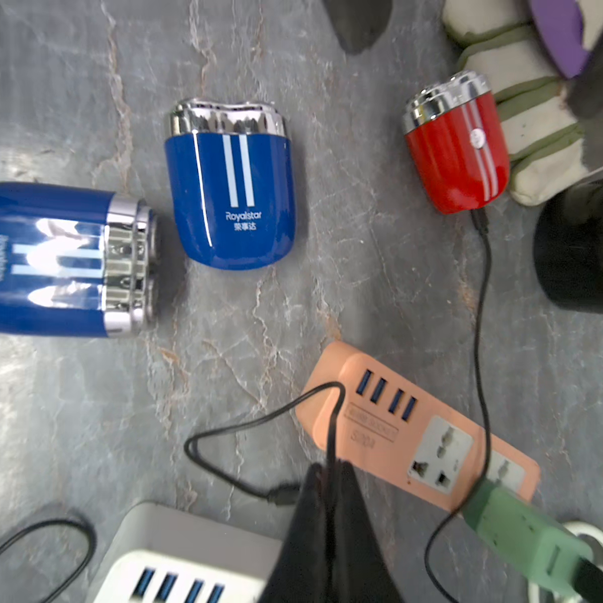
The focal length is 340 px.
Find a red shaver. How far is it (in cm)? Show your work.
Location: (458, 157)
Endpoints: (414, 161), (502, 128)
Apparent size = sqrt((502 - 414)**2 + (161 - 128)**2) = 94 px
Physical size ~ 5.2 cm
Depth = focal length * physical size / apparent size = 340 * 5.2 / 94 = 18.8 cm
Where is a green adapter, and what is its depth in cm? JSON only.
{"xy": [523, 531], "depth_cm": 16.5}
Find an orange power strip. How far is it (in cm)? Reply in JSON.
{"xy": [414, 434], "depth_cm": 18.4}
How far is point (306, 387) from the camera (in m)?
0.193
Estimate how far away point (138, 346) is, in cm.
16.4
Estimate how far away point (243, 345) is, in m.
0.181
